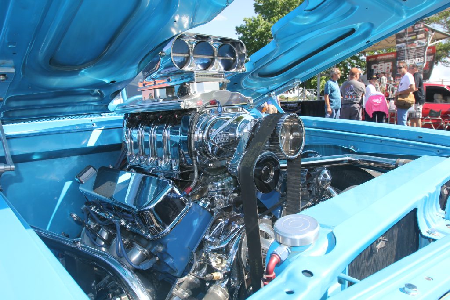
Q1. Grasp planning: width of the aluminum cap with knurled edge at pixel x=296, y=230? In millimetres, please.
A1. 90

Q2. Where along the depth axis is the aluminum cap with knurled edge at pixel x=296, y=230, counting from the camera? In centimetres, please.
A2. 86.8

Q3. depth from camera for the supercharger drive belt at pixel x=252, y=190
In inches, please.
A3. 43.9

